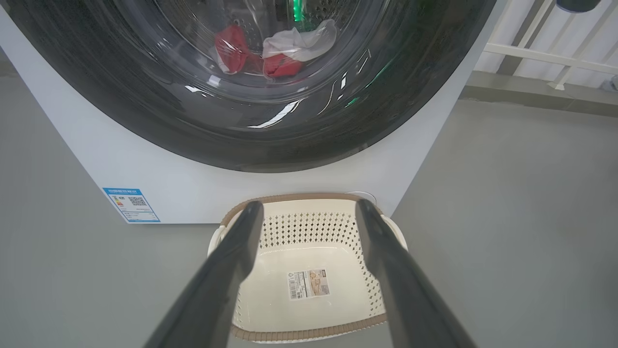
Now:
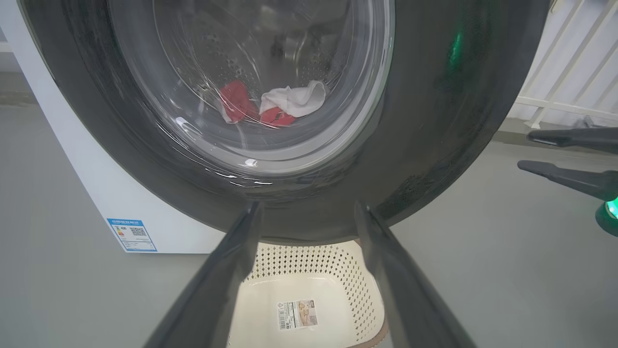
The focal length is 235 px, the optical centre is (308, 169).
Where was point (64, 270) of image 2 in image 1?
[66, 242]
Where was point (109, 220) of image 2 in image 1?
[105, 190]
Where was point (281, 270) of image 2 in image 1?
[290, 240]
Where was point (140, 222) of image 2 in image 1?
[138, 191]
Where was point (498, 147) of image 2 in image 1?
[519, 110]
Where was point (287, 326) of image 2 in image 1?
[298, 295]
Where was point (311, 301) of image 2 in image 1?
[322, 271]
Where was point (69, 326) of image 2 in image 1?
[74, 299]
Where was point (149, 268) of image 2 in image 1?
[154, 239]
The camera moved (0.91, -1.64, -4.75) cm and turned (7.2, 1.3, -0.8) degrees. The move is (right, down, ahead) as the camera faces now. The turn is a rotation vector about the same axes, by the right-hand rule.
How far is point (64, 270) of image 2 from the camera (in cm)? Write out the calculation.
In image 1: (66, 242)
Lens distortion: too large to triangulate
Estimated depth ≈ 48.8 cm
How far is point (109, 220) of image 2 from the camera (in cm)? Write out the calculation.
In image 1: (105, 190)
Lens distortion: too large to triangulate
Estimated depth ≈ 45.0 cm
